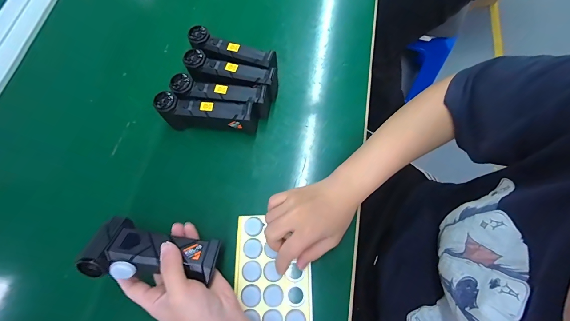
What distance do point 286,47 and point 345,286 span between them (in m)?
0.437

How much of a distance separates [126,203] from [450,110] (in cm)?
51.7

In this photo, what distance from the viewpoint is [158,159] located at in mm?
522

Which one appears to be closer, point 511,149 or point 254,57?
point 511,149

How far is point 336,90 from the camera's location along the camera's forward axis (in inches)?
19.23

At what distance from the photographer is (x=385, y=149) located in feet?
1.261

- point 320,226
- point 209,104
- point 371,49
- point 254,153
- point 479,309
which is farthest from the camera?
point 371,49

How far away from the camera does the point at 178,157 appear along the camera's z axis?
53.5 centimetres

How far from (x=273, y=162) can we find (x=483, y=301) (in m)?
0.320

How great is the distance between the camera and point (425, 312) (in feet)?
1.207

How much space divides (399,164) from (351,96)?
6.38 inches

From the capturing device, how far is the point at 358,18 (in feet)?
1.741

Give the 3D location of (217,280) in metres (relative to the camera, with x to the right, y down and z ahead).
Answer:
(-0.086, 0.153, 0.346)

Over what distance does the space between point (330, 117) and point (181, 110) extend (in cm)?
24.3

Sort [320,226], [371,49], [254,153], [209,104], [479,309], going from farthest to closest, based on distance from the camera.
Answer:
1. [371,49]
2. [254,153]
3. [209,104]
4. [320,226]
5. [479,309]

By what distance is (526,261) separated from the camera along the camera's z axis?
0.257 metres

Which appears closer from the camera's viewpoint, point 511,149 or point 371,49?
point 511,149

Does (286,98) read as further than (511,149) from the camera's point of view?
Yes

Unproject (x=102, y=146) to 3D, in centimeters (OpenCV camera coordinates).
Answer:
(-32.8, -2.4, 48.9)

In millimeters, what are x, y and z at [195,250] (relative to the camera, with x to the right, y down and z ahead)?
(-115, 115, 350)

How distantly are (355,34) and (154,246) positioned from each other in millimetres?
491

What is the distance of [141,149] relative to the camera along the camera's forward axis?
1.695ft

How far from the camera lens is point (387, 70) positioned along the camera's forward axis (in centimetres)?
84.0
